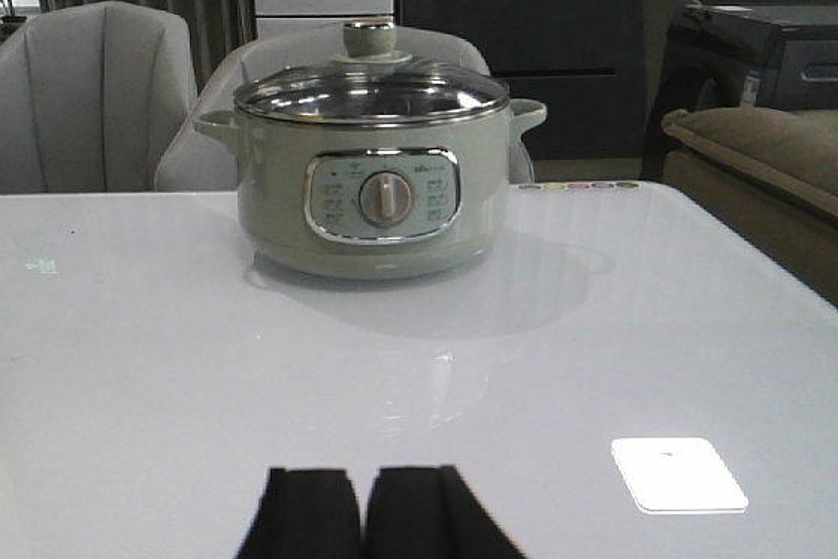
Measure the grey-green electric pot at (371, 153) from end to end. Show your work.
Actual size ≈ 25.5 cm
Edges: (236, 92), (498, 229)
Apparent size = √((498 - 236)² + (229 - 92)²) = 296 px
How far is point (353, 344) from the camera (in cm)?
53.5
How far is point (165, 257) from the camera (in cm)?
69.6
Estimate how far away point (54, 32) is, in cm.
150.9
